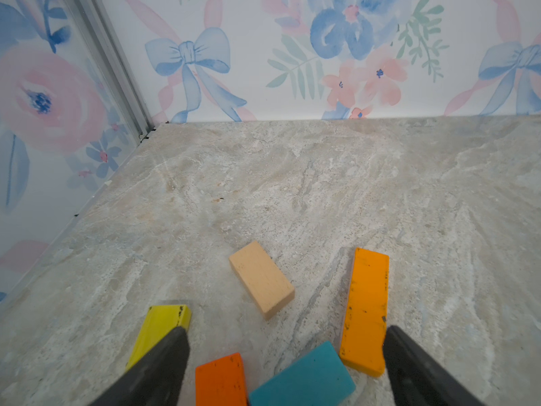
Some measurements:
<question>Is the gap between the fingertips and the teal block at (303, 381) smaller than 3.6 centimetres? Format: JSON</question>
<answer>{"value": false}</answer>
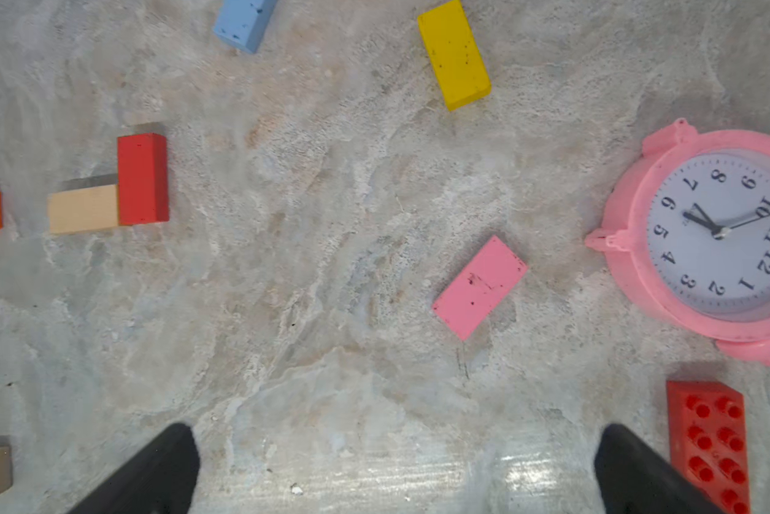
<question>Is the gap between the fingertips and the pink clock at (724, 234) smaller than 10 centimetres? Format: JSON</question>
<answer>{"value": false}</answer>
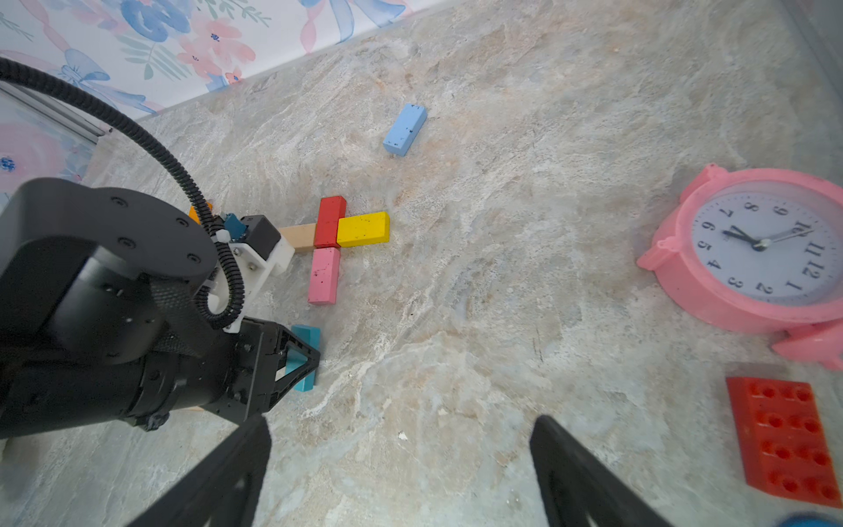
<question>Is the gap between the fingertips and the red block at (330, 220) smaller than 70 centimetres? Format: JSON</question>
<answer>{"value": true}</answer>
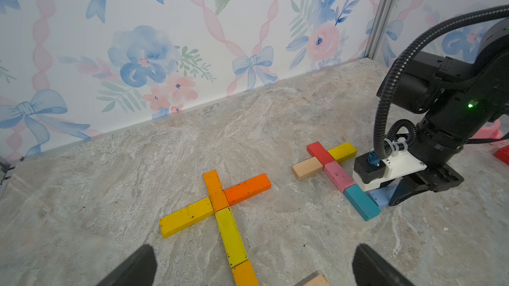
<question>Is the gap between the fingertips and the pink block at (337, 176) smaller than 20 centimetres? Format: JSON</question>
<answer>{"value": false}</answer>
